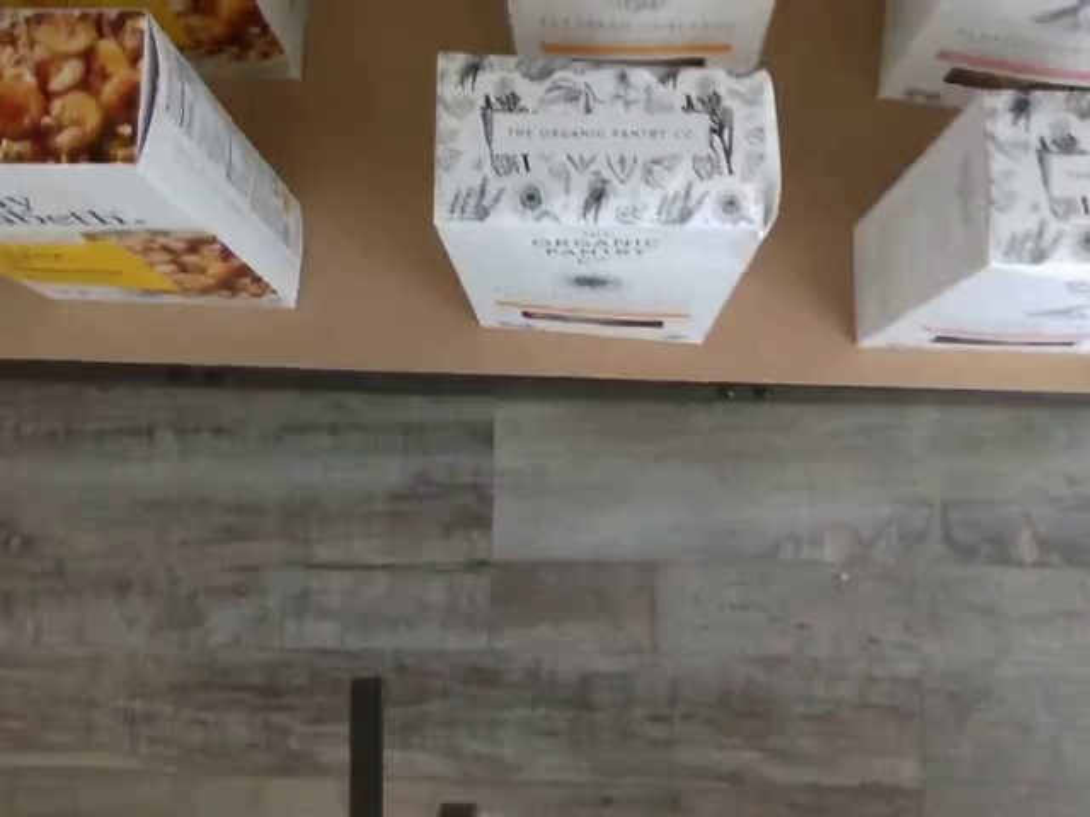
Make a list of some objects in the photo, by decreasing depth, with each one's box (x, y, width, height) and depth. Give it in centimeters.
- white yellow food box: [881, 0, 209, 107], 49.9 cm
- white patterned box: [855, 92, 235, 260], 37.1 cm
- white patterned box: [434, 53, 346, 289], 36.7 cm
- white yellow food box: [0, 10, 303, 296], 36.3 cm

